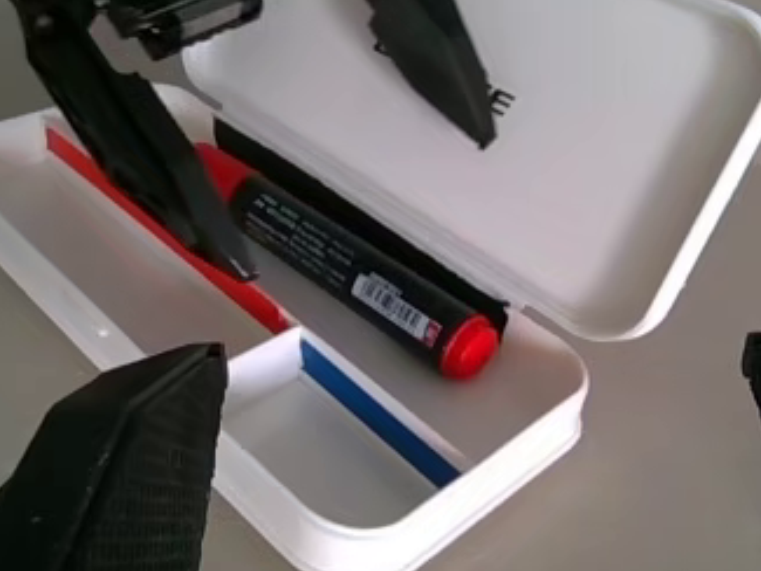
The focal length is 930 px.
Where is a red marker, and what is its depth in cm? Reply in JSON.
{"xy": [436, 324], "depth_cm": 24.4}
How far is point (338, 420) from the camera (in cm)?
23.7
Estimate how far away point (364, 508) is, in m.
0.22
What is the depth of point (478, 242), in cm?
26.1
